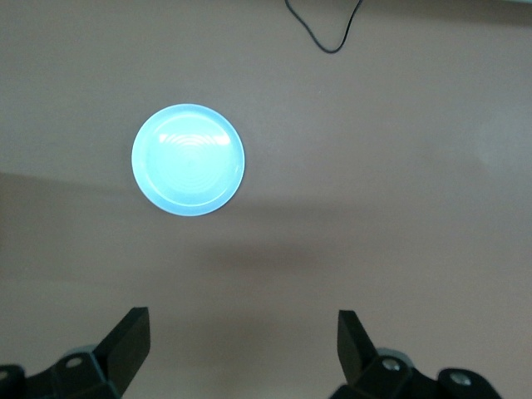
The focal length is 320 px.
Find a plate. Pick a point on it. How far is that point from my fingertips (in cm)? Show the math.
Where the fingertips would meet: at (246, 317), depth ~ 16.4 cm
Plate: at (187, 154), depth ~ 54.5 cm
Forward = object depth - fingertip depth = 54.5 - 16.4 = 38.1 cm
Right of the fingertips ~ -12.6 cm
Down from the fingertips ~ -13.9 cm
Total distance = sqrt(forward**2 + right**2 + down**2) = sqrt(38.1**2 + (-12.6)**2 + (-13.9)**2) = 42.5 cm
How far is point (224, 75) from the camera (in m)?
0.541
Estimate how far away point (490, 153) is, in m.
0.597
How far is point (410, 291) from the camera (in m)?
0.620
